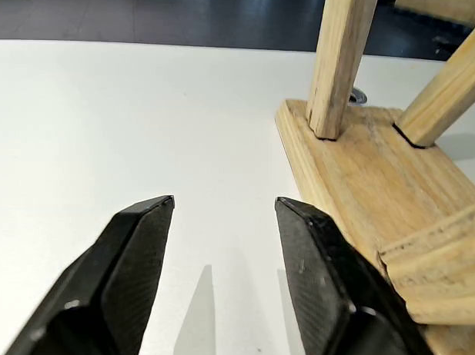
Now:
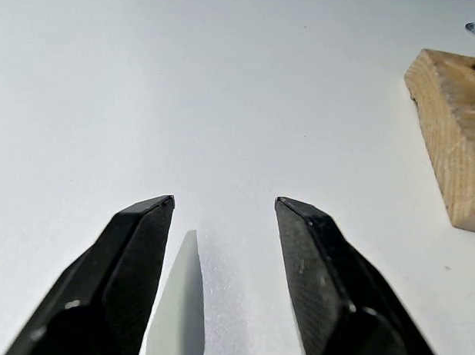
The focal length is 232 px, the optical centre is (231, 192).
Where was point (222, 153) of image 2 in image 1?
[78, 250]
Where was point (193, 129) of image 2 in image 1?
[50, 224]
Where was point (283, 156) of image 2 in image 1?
hidden
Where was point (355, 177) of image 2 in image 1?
[206, 259]
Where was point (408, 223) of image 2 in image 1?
[244, 303]
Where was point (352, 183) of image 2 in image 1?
[202, 266]
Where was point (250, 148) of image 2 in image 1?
hidden
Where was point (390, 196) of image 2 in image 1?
[233, 276]
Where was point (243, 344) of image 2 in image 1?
out of view
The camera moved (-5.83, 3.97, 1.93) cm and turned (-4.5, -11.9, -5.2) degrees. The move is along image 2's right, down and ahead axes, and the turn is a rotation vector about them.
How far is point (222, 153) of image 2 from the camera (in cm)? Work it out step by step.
In image 1: (78, 250)
Lens distortion: small
Without the rotation = (78, 250) rotated by (4.5, 11.9, 5.2) degrees = (138, 216)
Disparity in x = 138 - 222 = -84 px
Pixels from centre = 138 - 231 = -93 px
Depth = (focal length * move right - pixels from centre * move ahead) / disparity = (232 * (-5.83) - (-93) * 1.93) / (-84) = (-1352.56 - (-179.49)) / (-84) = -1173.07 / (-84) = 14.0 cm
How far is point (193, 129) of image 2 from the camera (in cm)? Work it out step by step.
In image 1: (50, 224)
Lens distortion: small
Without the rotation = (50, 224) rotated by (4.5, 11.9, 5.2) degrees = (117, 190)
Disparity in x = 117 - 193 = -76 px
Pixels from centre = 117 - 231 = -114 px
Depth = (focal length * move right - pixels from centre * move ahead) / disparity = (232 * (-5.83) - (-114) * 1.93) / (-76) = (-1352.56 - (-220.02)) / (-76) = -1132.54 / (-76) = 14.9 cm
